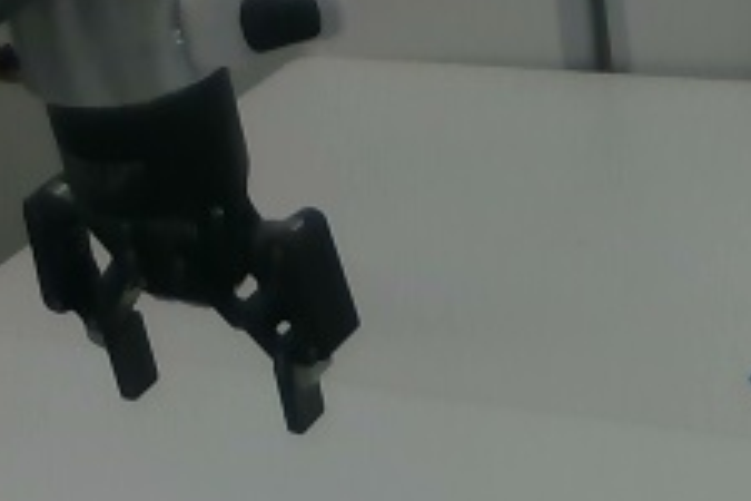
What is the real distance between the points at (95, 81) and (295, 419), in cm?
17.7
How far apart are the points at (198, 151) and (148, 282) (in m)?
0.084
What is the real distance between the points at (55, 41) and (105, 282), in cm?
13.5
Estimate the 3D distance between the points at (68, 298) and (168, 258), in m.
0.080
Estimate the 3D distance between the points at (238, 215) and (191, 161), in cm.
3.6
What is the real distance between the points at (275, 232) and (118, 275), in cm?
8.4
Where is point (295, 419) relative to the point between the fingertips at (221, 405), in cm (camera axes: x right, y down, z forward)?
3.8, 0.8, -3.3
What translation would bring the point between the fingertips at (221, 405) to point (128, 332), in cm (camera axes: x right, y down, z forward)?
-4.2, -3.3, 0.0
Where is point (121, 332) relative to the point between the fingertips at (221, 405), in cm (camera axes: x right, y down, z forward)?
-4.4, -3.3, -0.5
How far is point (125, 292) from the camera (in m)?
0.881
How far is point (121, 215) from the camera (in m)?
0.820
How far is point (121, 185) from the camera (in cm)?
81.0
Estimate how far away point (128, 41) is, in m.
0.768
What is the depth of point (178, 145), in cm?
80.5
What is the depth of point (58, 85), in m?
0.782
